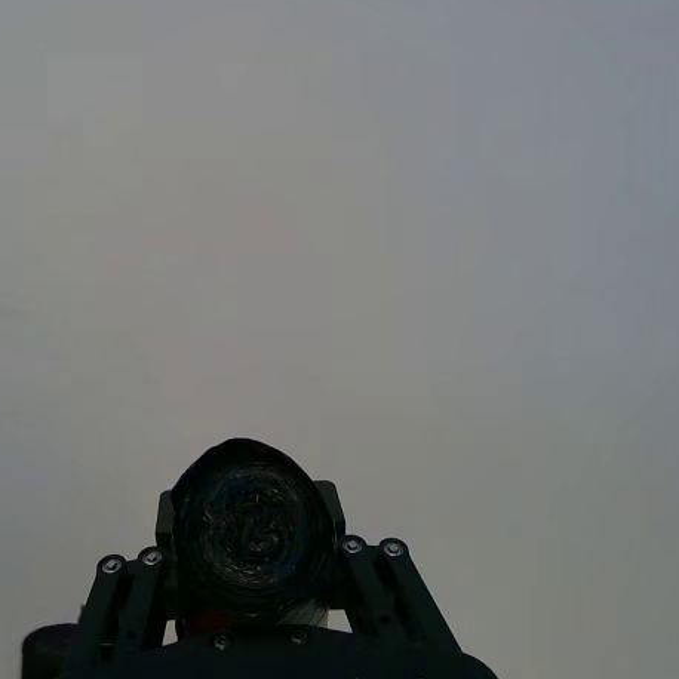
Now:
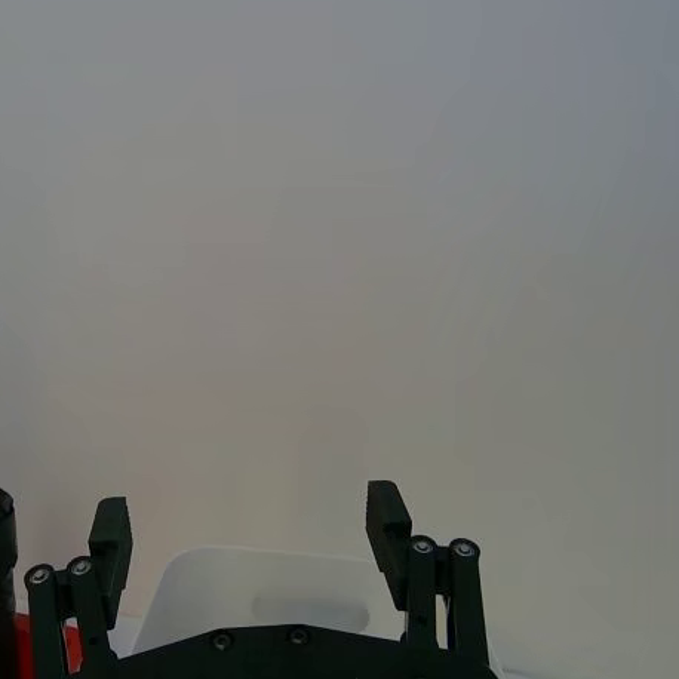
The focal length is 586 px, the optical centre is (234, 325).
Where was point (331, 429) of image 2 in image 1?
hidden
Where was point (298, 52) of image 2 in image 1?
[384, 226]
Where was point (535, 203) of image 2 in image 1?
[607, 372]
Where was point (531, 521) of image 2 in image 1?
out of view
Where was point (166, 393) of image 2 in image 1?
hidden
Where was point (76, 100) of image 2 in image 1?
[181, 253]
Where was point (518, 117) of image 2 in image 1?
[589, 294]
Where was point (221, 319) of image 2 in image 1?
[300, 457]
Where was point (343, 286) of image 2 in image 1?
[418, 436]
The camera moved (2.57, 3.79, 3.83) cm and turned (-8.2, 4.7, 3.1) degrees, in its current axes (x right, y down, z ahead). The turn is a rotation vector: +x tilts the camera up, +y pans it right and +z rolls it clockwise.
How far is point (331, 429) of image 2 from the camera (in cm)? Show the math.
Same point in image 1: hidden, so can't triangulate
Depth by eye ≈ 41.5 cm
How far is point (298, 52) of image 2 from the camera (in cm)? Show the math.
Same point in image 1: (384, 226)
Lens distortion: small
Corrected for the turn = (384, 226) rotated by (8.2, -4.7, -3.1) degrees = (330, 133)
Disparity in y = 133 - 52 = 81 px
Pixels from centre = 133 - 325 = -192 px
Depth = (focal length · move down - pixels from centre · move ahead) / disparity = (586 · 3.79 - (-192) · 3.83) / 81 = (2220.94 - (-735.36)) / 81 = 2956.3 / 81 = 36.5 cm
